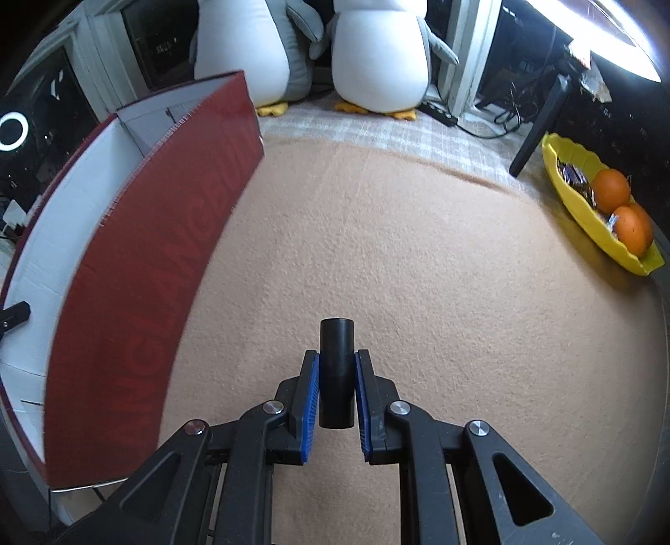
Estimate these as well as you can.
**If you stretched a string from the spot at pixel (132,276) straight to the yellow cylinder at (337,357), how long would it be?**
I'd need a view that shows the yellow cylinder, and this one doesn't.

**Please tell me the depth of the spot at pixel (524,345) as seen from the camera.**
Somewhere near 158 mm.

